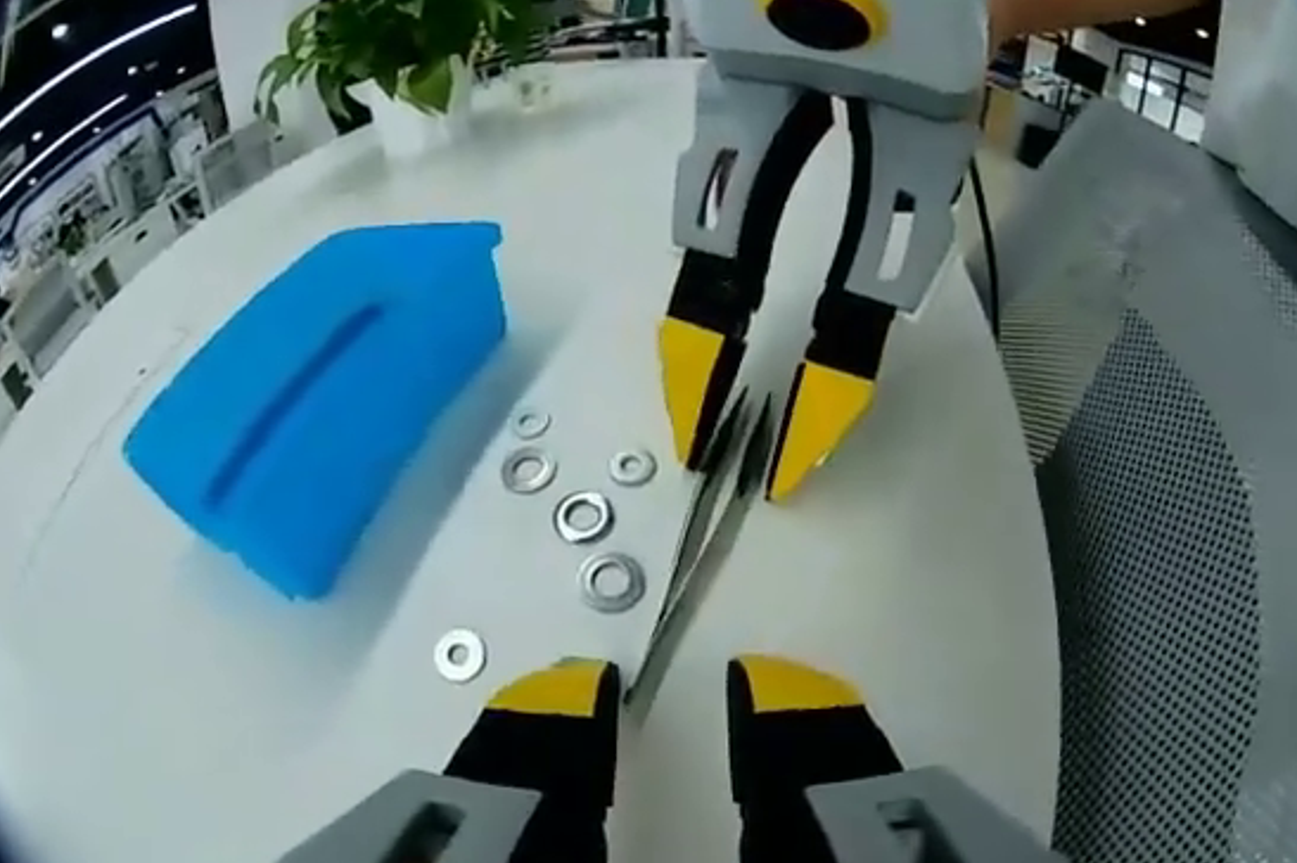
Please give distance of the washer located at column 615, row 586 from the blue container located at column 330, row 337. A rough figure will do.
About 21 cm.
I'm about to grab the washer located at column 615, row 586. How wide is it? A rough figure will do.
My estimate is 2 cm.
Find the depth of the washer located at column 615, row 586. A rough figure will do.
About 14 cm.
